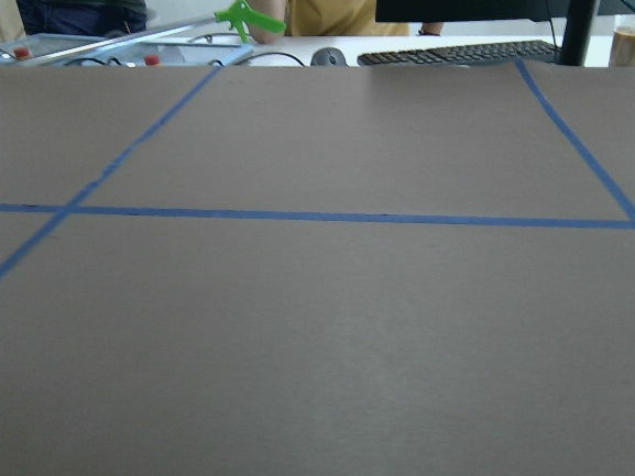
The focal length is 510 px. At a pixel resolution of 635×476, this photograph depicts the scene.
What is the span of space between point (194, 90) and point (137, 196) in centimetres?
26.7

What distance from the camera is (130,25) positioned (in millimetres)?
1699

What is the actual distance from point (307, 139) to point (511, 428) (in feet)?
1.08

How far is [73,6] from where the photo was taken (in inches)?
63.55

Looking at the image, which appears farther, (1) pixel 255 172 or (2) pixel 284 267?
(1) pixel 255 172

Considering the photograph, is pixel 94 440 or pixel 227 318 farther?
pixel 227 318

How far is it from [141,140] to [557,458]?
0.43 metres

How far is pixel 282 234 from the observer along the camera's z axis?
337mm

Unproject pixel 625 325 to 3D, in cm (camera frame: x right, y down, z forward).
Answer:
(15.8, 4.5, 25.7)

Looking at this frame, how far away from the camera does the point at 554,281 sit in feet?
0.95

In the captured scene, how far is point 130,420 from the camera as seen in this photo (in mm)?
217

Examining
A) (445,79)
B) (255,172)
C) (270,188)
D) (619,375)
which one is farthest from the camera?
(445,79)

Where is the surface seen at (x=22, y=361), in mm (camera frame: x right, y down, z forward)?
(-142, 59, 248)

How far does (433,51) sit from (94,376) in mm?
1036

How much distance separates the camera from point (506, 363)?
0.781 feet

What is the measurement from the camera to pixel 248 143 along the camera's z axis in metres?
0.47

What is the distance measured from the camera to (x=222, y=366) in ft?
0.79

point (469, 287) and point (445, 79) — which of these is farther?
point (445, 79)

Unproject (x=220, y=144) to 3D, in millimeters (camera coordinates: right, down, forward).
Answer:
(-89, -86, 471)

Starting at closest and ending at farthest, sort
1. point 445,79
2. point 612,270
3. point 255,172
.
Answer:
point 612,270, point 255,172, point 445,79

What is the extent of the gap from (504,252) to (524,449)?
0.460 feet

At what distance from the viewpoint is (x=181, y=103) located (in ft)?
1.88

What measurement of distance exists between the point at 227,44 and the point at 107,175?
0.82m
